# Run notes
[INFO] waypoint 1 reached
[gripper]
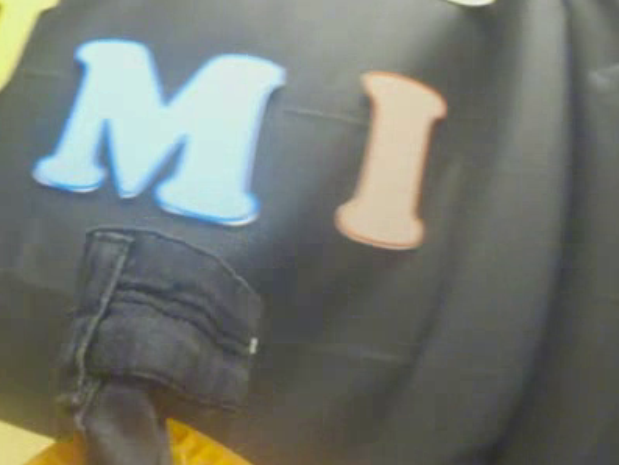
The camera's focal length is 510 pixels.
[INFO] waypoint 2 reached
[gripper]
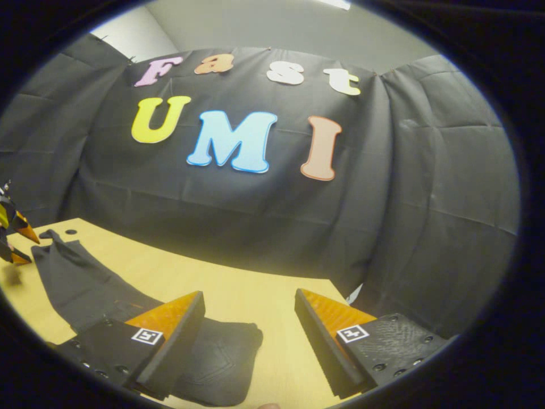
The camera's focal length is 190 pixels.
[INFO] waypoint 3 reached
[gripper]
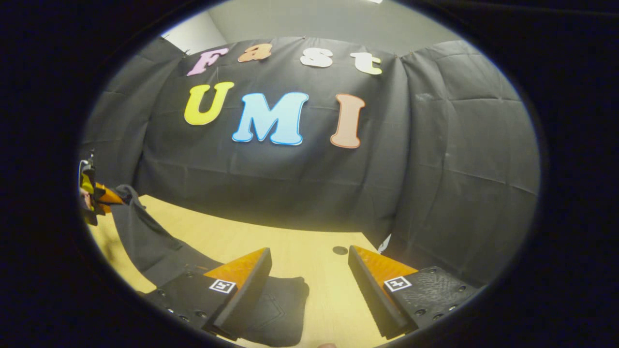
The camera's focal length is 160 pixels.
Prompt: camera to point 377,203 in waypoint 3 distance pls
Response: roughly 0.746 m

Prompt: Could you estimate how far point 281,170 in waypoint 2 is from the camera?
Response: roughly 0.764 m

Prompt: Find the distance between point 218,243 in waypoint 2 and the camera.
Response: roughly 0.770 m

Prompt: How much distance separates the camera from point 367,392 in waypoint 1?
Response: roughly 0.758 m

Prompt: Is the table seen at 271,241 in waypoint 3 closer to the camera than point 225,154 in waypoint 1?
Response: yes

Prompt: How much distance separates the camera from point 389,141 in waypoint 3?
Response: roughly 0.709 m

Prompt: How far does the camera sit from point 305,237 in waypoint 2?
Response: roughly 0.762 m

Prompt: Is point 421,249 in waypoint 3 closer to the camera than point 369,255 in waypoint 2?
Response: yes

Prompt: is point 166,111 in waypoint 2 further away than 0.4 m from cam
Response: yes

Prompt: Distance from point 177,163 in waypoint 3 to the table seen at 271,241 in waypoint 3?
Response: roughly 0.775 m

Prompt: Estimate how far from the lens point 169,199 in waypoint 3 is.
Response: roughly 0.730 m

